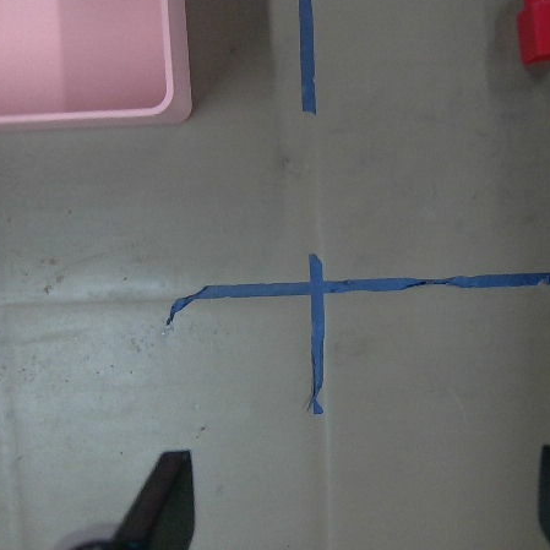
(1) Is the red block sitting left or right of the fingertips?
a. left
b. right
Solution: b
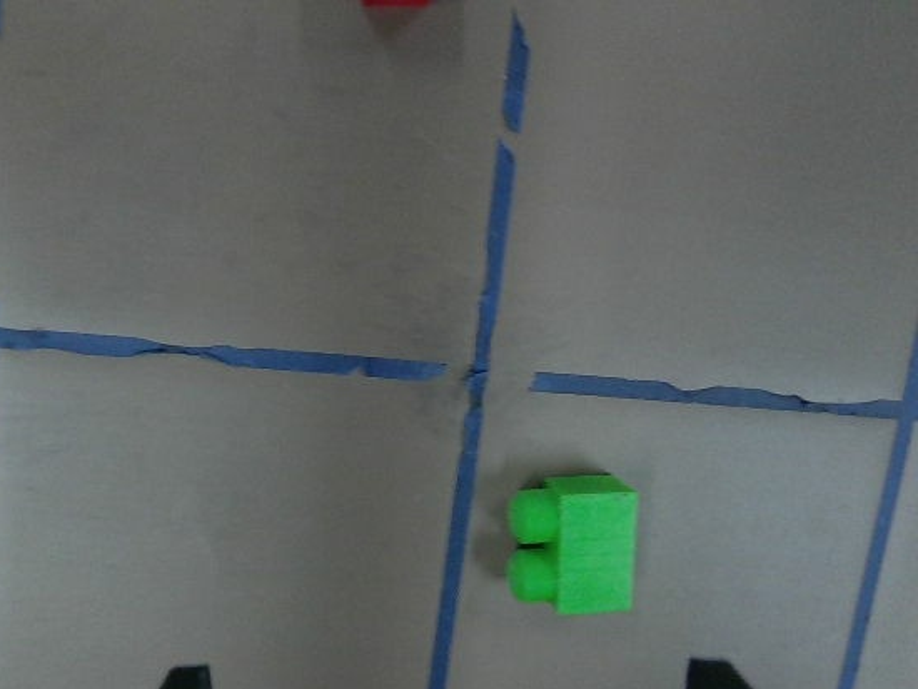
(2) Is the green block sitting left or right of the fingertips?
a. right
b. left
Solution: a
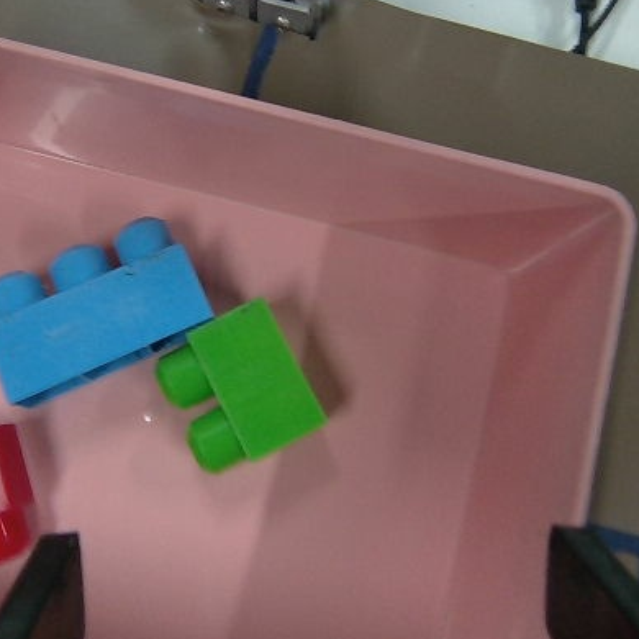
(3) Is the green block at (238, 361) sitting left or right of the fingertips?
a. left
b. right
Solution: a
